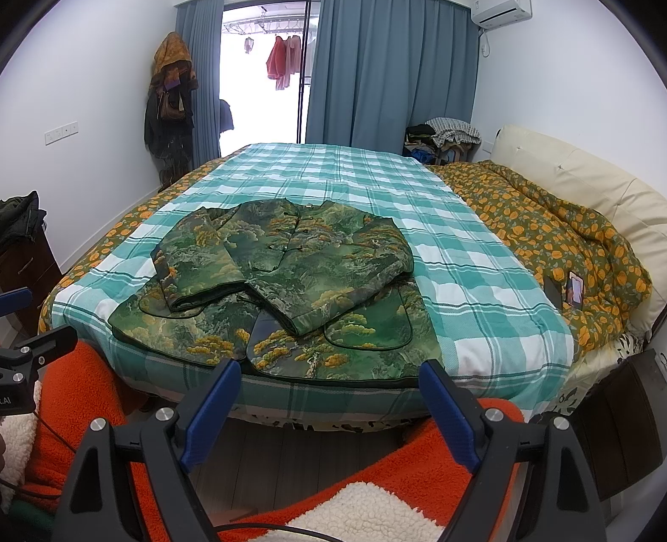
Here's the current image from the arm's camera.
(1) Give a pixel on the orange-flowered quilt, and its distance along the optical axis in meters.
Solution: (545, 231), 0.722m
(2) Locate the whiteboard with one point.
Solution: I can't tell, because I don't see any whiteboard.
